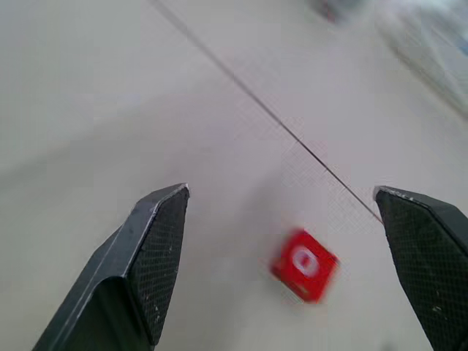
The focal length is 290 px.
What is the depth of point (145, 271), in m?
0.06
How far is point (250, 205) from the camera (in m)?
0.16
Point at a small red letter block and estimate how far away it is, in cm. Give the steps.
Location: (304, 266)
Endpoints: (283, 248), (327, 284)
Apparent size = sqrt((327 - 283)^2 + (284 - 248)^2) = 57 px
Physical size: about 2.8 cm
Distance = focal length * physical size / apparent size = 290 * 2.8 / 57 = 14.2 cm
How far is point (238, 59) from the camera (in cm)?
21.5
